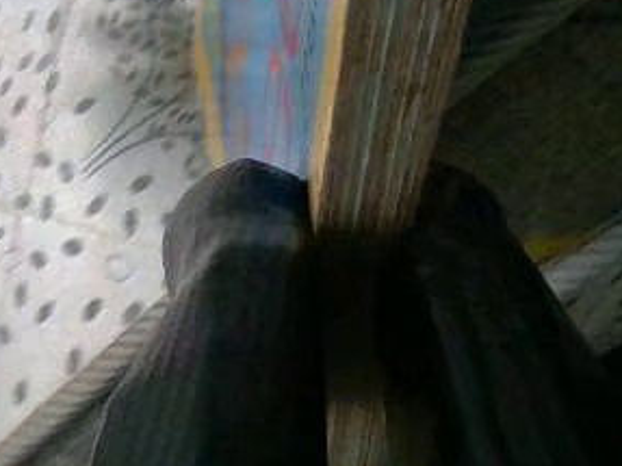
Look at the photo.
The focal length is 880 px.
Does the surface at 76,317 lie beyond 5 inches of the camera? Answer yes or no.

yes

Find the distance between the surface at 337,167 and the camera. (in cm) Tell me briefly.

From where the picture was taken, the surface at 337,167 is about 7.7 centimeters away.

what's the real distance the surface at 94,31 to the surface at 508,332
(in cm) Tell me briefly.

The real-world distance between the surface at 94,31 and the surface at 508,332 is approximately 22.2 centimeters.

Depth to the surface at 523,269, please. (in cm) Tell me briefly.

The estimated depth of the surface at 523,269 from the camera is 7.5 centimeters.

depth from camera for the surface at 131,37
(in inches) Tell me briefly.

The surface at 131,37 appears at a camera distance of 9.9 inches.

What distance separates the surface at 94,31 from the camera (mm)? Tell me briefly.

The depth of the surface at 94,31 is 263 millimeters.

